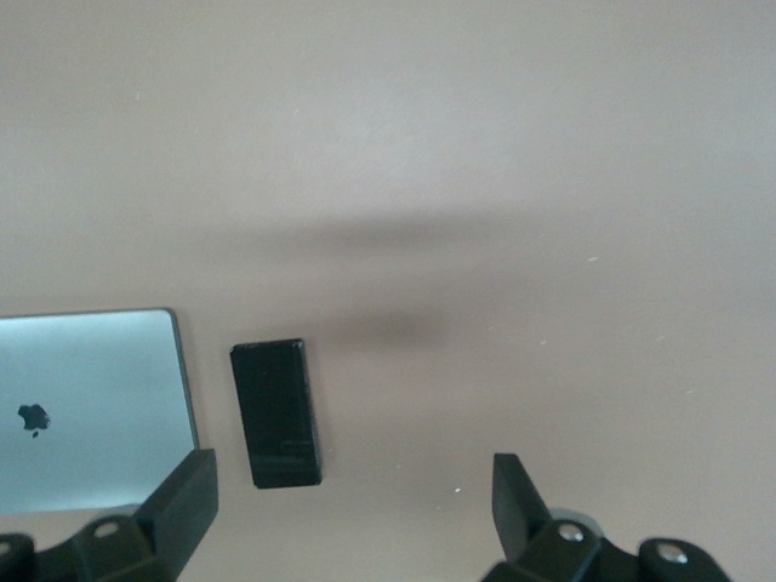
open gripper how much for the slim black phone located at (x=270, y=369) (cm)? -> Approximately 7.1cm.
